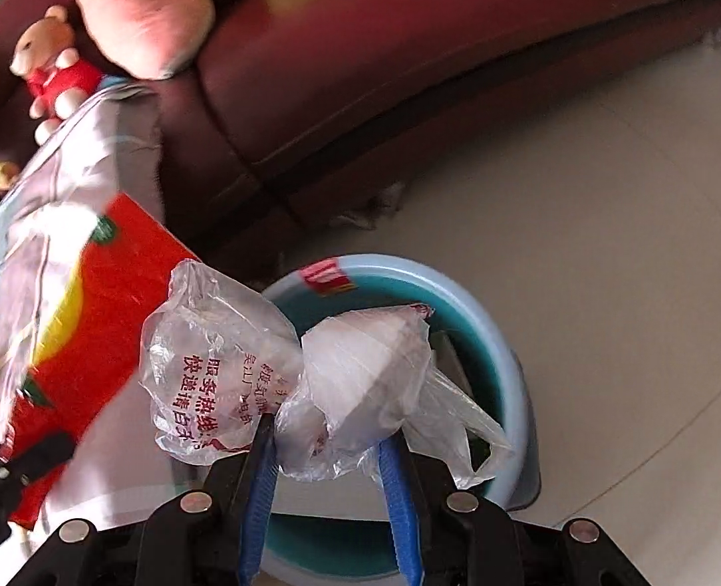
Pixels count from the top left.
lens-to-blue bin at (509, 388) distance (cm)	22.4
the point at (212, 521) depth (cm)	6.7
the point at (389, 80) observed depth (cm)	53.1
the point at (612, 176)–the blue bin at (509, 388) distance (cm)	73.8
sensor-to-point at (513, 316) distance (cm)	68.4
